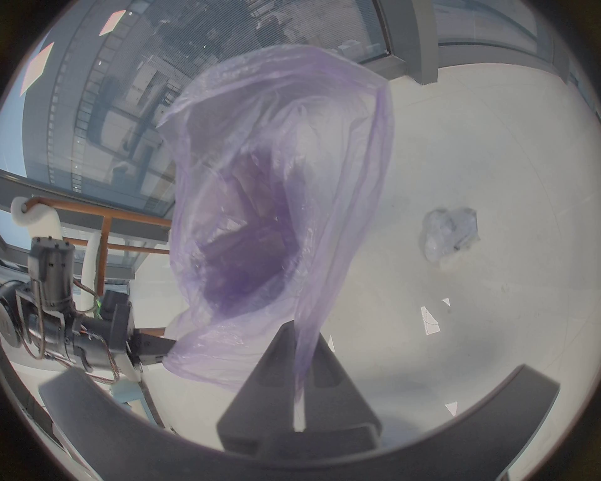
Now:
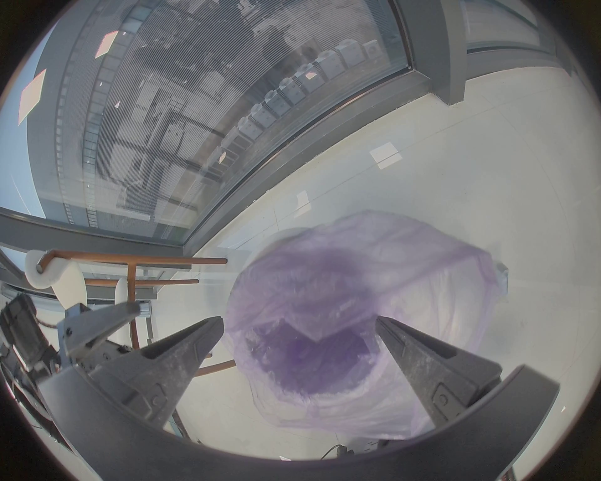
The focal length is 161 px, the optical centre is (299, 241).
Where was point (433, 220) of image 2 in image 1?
[408, 185]
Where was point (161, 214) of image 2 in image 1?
[146, 182]
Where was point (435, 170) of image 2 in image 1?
[412, 142]
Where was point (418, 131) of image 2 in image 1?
[398, 110]
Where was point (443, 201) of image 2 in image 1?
[418, 168]
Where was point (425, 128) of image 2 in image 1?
[405, 108]
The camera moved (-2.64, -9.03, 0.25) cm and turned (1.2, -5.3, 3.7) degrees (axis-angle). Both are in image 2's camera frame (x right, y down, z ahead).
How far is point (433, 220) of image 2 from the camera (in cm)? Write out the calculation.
In image 1: (408, 185)
Lens distortion: too large to triangulate
Depth ≈ 28.2 cm
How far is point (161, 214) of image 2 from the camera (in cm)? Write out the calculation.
In image 1: (146, 182)
Lens distortion: too large to triangulate
Depth ≈ 62.1 cm
